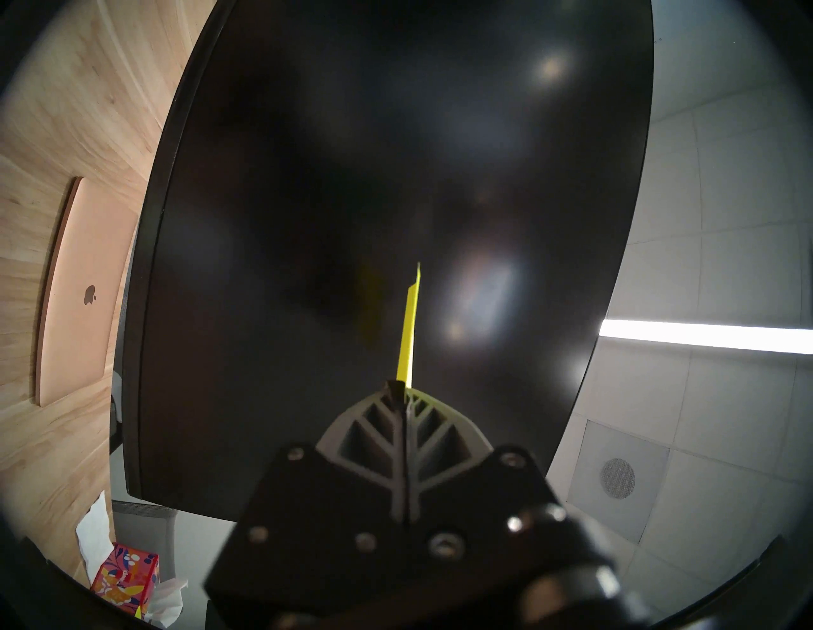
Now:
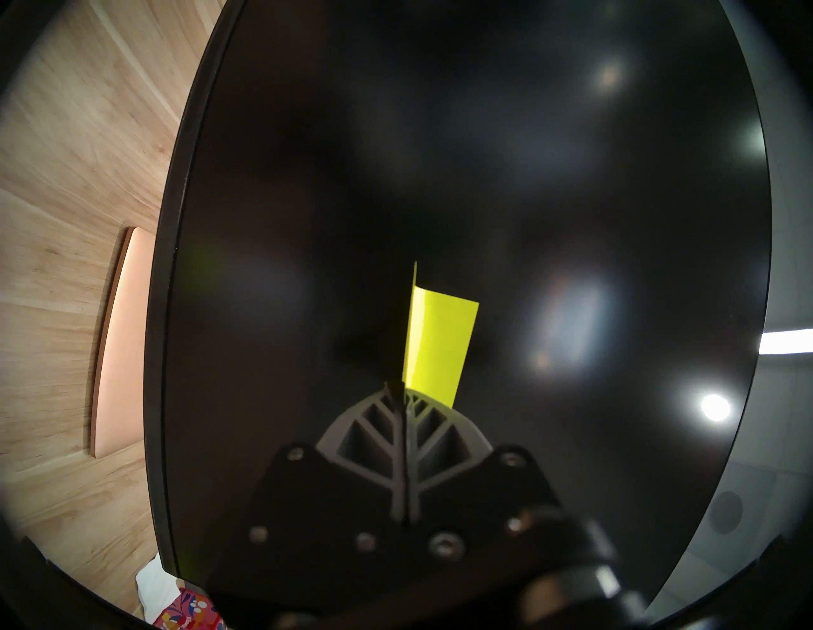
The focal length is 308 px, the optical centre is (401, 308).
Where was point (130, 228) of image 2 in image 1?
[77, 177]
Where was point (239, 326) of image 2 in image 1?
[216, 276]
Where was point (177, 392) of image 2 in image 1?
[158, 328]
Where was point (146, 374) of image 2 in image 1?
[130, 314]
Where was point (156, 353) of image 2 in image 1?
[140, 296]
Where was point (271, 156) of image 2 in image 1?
[250, 143]
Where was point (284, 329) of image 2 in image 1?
[253, 280]
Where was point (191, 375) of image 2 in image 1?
[171, 314]
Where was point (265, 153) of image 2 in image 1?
[245, 140]
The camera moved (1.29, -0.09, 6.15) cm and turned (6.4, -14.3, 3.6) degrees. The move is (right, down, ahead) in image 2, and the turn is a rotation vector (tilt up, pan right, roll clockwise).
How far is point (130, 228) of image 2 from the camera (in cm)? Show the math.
Match in image 1: (77, 177)
Lens distortion: too large to triangulate
Depth ≈ 33.7 cm
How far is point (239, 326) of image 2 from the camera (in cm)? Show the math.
Match in image 1: (216, 276)
Lens distortion: small
Corrected for the turn = (216, 276) rotated by (-6.4, 14.3, -3.6) degrees = (309, 320)
Parallax in x = 309 − 239 = 70 px
Pixels from centre = 309 − 401 = -92 px
Depth = (focal length × move right − pixels from centre × move ahead) / parallax = (308 × 1.29 − (-92) × 6.15) / 70 = (397.32 − (-565.8)) / 70 = 963.12 / 70 = 13.8 cm
